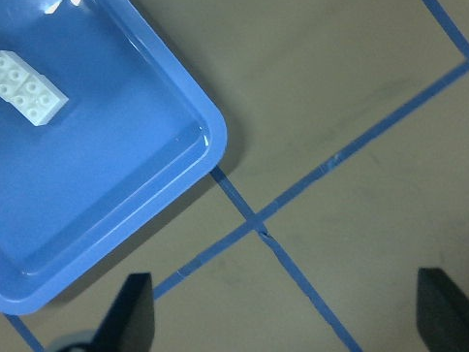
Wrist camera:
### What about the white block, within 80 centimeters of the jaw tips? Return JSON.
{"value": true}

